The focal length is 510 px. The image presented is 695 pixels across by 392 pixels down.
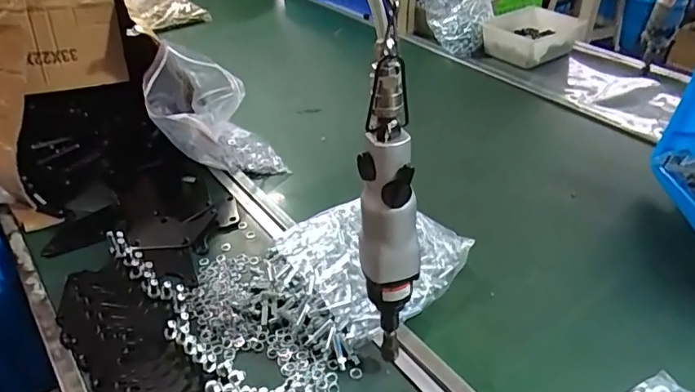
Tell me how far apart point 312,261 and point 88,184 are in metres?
0.365

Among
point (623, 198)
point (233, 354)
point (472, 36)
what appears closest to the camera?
point (233, 354)

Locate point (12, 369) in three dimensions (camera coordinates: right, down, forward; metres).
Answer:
(-0.476, 0.247, 0.731)

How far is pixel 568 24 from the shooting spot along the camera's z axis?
121.2cm

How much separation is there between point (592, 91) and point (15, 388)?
1147 mm

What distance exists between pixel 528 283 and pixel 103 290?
51.1 cm

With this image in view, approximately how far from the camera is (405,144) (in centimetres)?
38.4

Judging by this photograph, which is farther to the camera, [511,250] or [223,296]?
[511,250]

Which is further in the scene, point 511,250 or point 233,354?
point 511,250

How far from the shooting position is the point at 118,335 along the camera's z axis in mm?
545

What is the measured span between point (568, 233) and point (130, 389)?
57.9cm

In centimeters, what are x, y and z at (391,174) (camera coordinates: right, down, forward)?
(3.3, -1.6, 39.2)

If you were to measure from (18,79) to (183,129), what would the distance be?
0.204m

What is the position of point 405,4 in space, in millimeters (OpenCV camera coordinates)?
(146, -480, 1291)

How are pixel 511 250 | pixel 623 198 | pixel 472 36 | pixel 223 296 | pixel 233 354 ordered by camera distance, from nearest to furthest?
pixel 233 354
pixel 223 296
pixel 511 250
pixel 623 198
pixel 472 36

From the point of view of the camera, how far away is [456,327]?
0.577m

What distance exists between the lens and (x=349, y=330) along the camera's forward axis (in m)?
0.557

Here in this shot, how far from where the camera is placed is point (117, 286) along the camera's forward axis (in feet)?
1.959

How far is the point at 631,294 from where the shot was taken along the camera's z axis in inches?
24.49

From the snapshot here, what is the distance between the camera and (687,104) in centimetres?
74.1

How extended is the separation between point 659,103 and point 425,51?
53.3cm

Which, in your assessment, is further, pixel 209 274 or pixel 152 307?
pixel 209 274

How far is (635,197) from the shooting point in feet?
2.529
